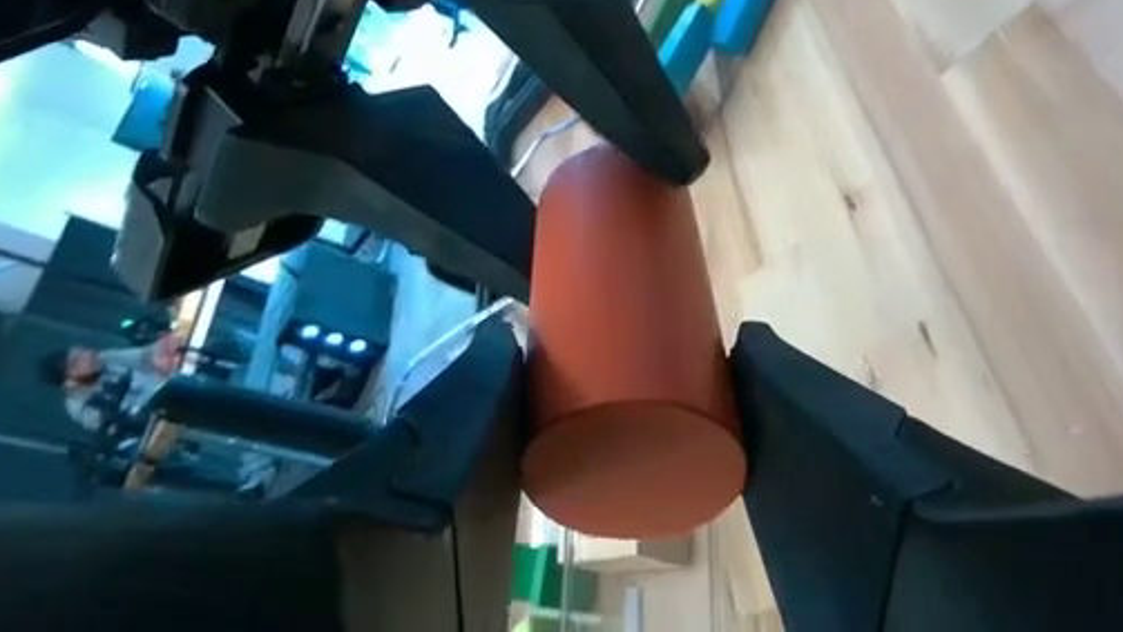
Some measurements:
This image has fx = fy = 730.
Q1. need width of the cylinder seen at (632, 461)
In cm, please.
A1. Approximately 2.5 cm.

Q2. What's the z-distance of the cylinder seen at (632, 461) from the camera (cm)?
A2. It's about 9.0 cm away.

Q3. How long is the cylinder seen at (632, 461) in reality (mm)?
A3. It comes to about 59 mm.

